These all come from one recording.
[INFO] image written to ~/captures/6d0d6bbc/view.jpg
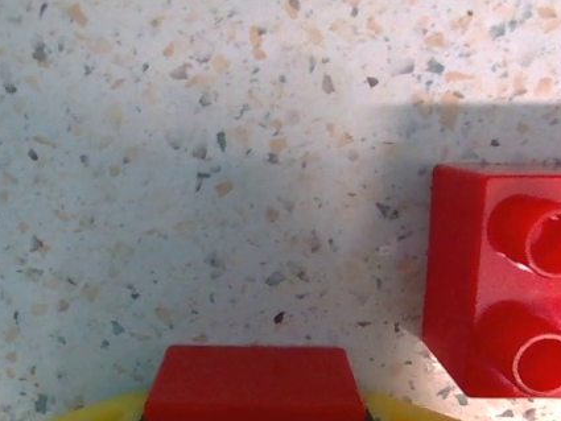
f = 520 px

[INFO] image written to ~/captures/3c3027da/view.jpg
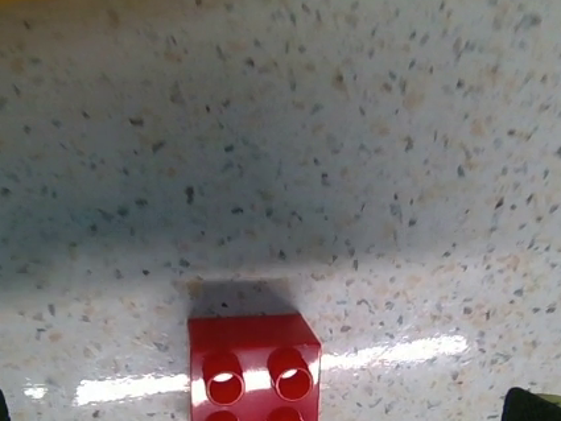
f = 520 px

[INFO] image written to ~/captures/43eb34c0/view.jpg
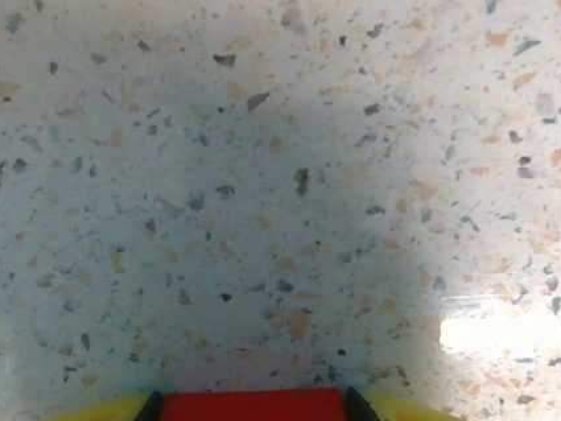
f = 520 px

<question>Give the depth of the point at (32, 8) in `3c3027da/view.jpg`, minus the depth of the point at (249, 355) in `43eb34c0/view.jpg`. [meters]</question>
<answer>0.027 m</answer>
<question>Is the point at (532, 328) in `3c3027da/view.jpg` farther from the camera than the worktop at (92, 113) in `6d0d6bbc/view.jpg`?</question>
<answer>Yes</answer>
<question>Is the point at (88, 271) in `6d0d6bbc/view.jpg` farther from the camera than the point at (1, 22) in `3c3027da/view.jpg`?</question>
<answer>No</answer>
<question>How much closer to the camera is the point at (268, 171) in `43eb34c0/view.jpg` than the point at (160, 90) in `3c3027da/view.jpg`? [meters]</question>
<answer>0.043 m</answer>
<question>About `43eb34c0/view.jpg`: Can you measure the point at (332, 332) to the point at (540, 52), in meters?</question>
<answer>0.054 m</answer>
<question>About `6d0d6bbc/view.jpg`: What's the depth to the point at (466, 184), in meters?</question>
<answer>0.075 m</answer>
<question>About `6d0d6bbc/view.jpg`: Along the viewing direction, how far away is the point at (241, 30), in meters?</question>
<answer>0.081 m</answer>
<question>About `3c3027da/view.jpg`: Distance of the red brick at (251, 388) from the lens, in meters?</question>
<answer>0.122 m</answer>
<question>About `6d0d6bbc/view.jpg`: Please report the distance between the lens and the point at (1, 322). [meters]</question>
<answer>0.087 m</answer>
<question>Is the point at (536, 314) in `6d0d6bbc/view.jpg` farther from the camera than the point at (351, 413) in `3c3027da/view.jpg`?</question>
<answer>No</answer>
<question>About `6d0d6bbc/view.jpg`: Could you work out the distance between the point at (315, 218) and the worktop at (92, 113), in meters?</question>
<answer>0.040 m</answer>
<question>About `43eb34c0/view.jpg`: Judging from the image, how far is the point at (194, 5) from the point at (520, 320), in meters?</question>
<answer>0.074 m</answer>
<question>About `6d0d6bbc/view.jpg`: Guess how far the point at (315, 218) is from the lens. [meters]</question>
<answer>0.087 m</answer>
